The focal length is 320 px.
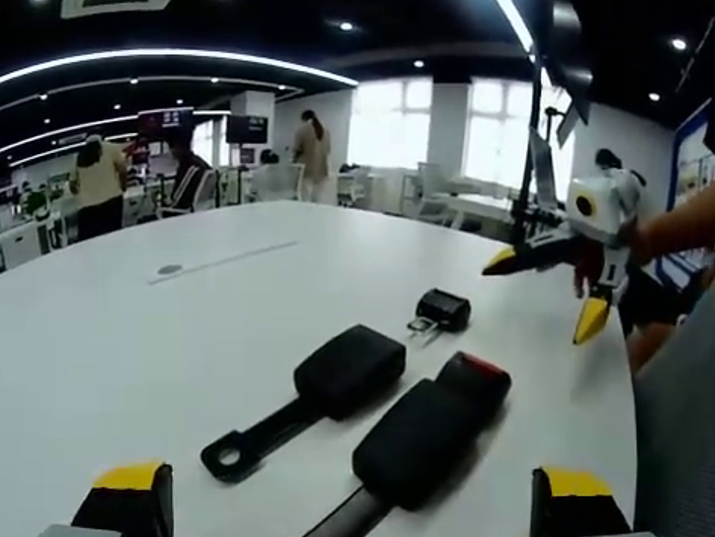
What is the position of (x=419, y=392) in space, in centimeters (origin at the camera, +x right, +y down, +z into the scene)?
(4.0, 7.7, 18.7)

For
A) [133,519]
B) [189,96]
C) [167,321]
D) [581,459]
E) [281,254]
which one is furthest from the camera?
[189,96]

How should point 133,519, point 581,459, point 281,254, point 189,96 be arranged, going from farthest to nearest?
1. point 189,96
2. point 281,254
3. point 581,459
4. point 133,519

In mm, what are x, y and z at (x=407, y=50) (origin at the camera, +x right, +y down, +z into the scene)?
(701, -3077, 3686)

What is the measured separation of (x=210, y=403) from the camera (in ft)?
0.67

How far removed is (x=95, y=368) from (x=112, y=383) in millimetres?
37

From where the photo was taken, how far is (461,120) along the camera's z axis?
3.84 m

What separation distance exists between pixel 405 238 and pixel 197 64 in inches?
203.10

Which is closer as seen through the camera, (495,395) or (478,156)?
(495,395)

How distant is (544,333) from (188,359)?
1.266 ft

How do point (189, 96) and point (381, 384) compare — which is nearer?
point (381, 384)

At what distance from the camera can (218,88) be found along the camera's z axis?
4.93 meters

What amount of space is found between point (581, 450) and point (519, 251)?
200mm

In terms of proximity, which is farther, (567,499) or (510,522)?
(510,522)

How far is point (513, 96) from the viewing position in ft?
11.11

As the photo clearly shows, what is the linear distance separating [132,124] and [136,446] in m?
6.85

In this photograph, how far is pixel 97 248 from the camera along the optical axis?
581 mm

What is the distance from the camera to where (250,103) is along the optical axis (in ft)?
16.90

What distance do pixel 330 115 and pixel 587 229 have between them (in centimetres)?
570.0

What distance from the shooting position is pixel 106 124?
4.35 m

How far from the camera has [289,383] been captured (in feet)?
0.77

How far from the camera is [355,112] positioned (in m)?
4.91

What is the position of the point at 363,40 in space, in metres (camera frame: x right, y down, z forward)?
(0.105, -3.200, 3.620)
